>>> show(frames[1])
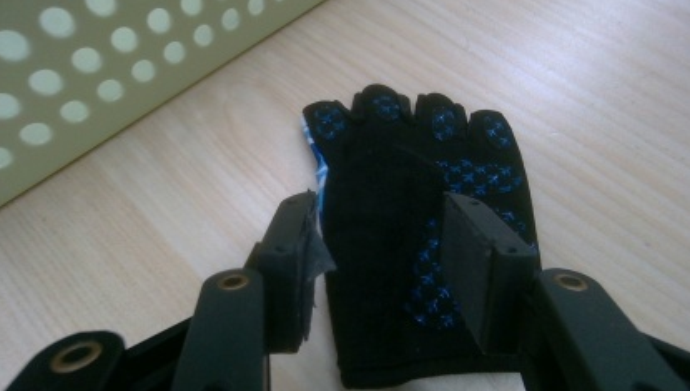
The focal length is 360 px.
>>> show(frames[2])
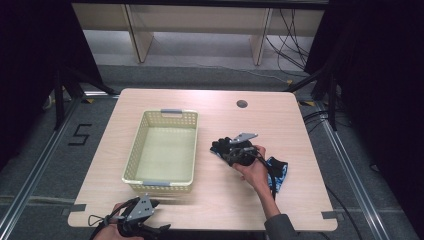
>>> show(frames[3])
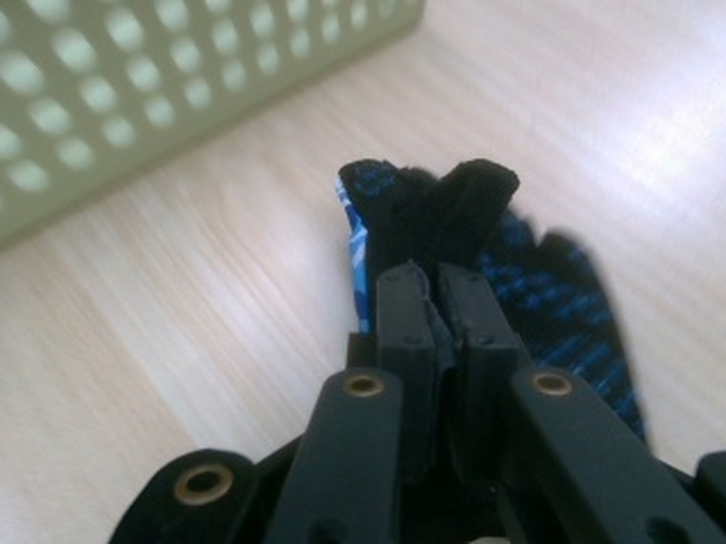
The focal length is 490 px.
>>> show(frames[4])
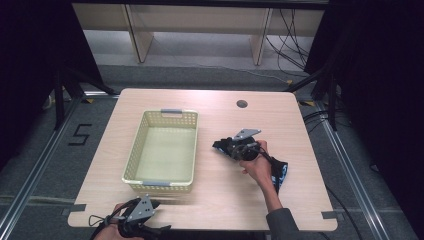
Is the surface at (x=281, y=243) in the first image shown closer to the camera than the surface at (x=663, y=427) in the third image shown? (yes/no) yes
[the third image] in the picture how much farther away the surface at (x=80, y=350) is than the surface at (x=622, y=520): about 11 centimetres
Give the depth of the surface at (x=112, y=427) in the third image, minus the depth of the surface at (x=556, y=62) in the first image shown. -4 centimetres
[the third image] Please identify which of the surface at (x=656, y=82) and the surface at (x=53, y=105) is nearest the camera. the surface at (x=53, y=105)
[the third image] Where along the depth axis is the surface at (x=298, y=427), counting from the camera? about 14 centimetres
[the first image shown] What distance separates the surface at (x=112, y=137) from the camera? about 16 centimetres
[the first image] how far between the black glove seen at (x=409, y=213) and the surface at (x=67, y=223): about 13 centimetres
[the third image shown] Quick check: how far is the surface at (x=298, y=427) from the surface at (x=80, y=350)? about 7 centimetres
